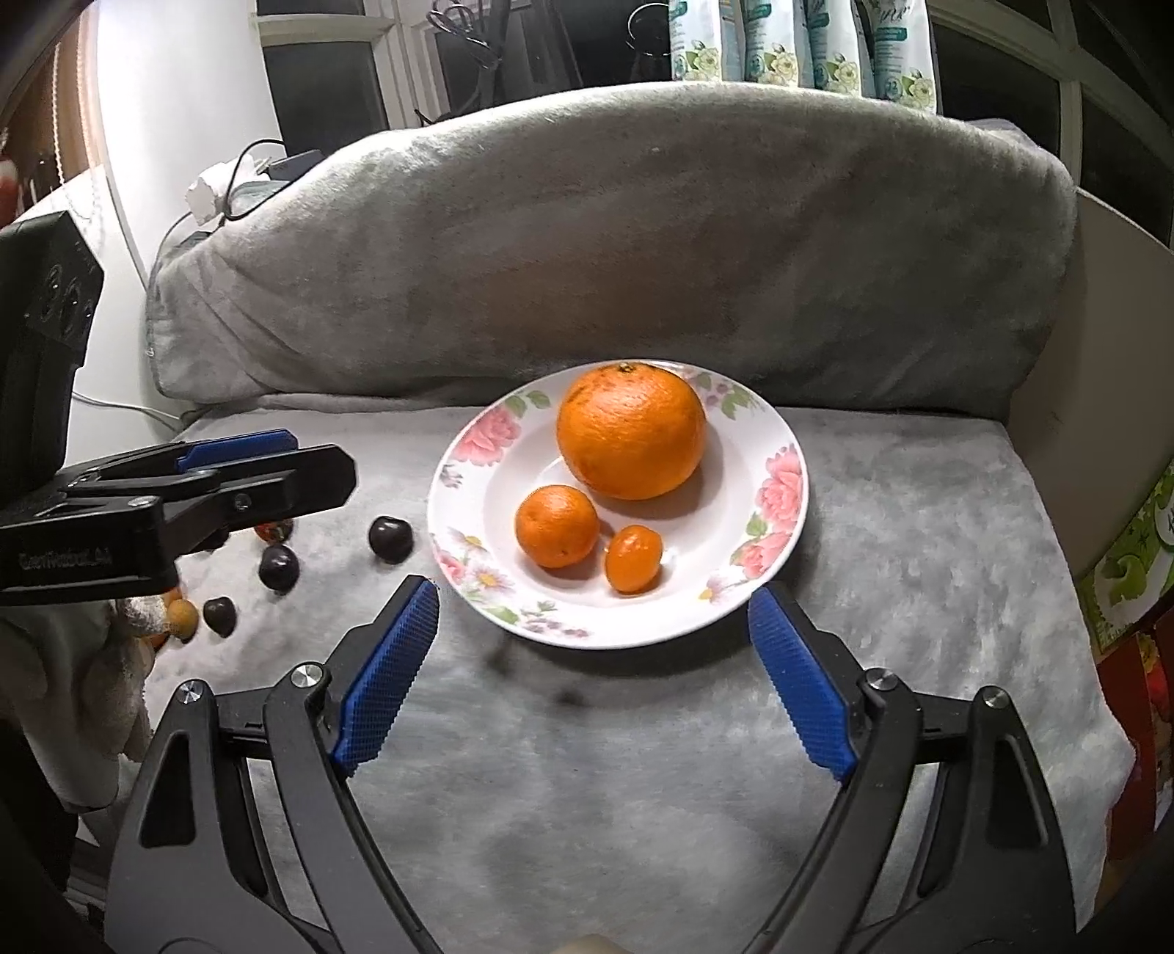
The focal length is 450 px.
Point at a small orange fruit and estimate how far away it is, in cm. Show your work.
Pixel: (556, 521)
Opposite edges: (520, 544), (594, 507)
Size in pixels = √((594 − 520)² + (544 − 507)²) = 83 px
Physical size ≈ 3.6 cm
Depth = focal length × physical size / size in pixels = 450 × 3.6 / 83 = 19.5 cm
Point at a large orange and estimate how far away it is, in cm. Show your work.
Pixel: (629, 428)
Opposite edges: (556, 426), (704, 436)
Size in pixels = √((704 − 556)² + (436 − 426)²) = 148 px
Physical size ≈ 6.9 cm
Depth = focal length × physical size / size in pixels = 450 × 6.9 / 148 = 21.0 cm
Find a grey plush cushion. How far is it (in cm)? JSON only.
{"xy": [829, 249], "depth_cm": 19.5}
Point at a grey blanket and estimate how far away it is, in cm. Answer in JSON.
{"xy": [544, 796], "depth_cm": 13.1}
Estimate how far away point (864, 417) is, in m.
0.25
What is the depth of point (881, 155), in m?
0.15
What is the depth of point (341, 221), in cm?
22.5
